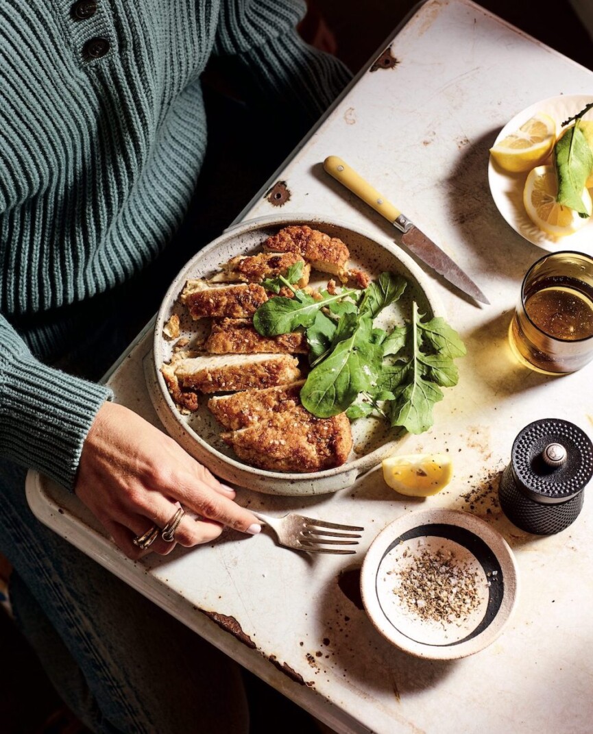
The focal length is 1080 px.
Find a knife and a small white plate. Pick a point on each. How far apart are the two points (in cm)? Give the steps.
Knife: pixel (405, 227), depth ≈ 101.7 cm
Small white plate: pixel (435, 576), depth ≈ 90.9 cm
Gap in the image plane ≈ 30.6 cm
Depth gap = 101.7 - 90.9 = 10.8 cm
Total distance = sqrt(gap in the image plane^2 + depth gap^2) = sqrt(30.6^2 + 10.8^2) = 32.4 cm
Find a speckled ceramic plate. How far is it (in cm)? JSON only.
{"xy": [204, 421], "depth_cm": 96.5}
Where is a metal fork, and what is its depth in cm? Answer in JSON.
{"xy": [311, 534], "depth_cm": 92.9}
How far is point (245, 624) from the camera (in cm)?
91.0
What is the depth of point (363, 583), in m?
0.892
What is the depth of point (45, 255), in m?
1.005
